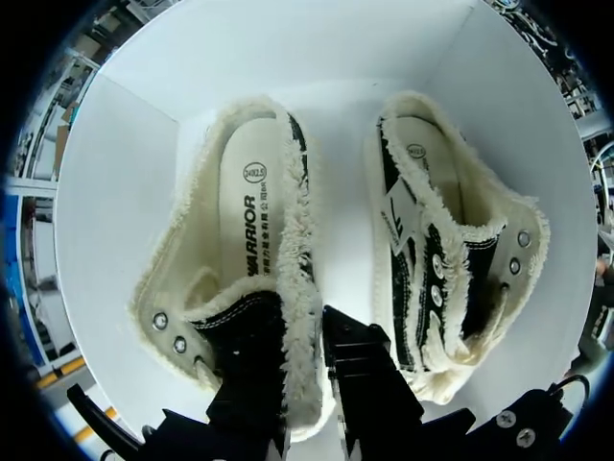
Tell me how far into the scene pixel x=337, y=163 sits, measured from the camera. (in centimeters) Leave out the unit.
16.2
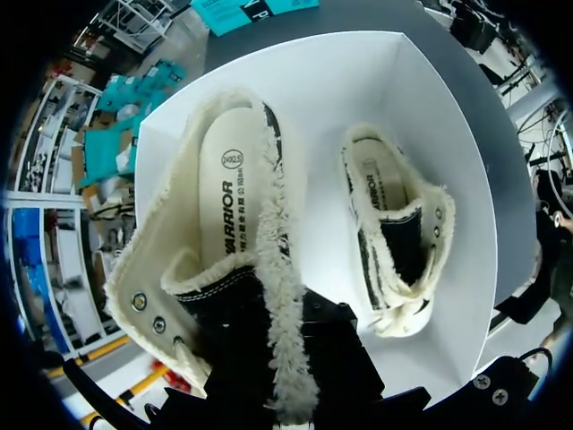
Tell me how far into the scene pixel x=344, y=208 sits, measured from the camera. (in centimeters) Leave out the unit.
23.3
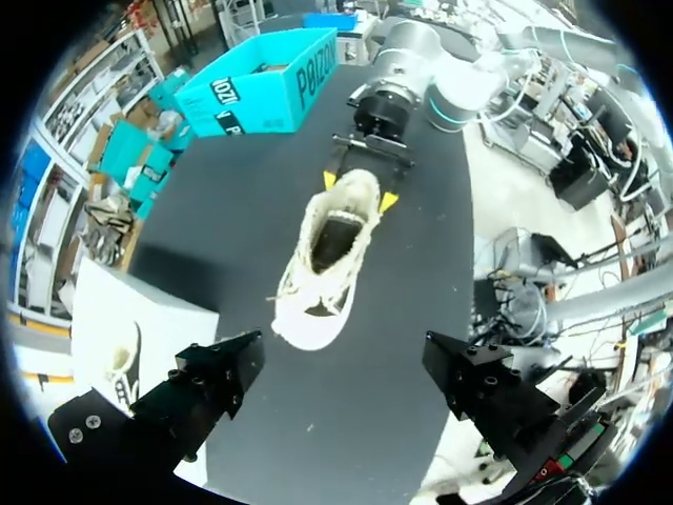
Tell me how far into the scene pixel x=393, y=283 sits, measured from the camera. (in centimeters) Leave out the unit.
31.7
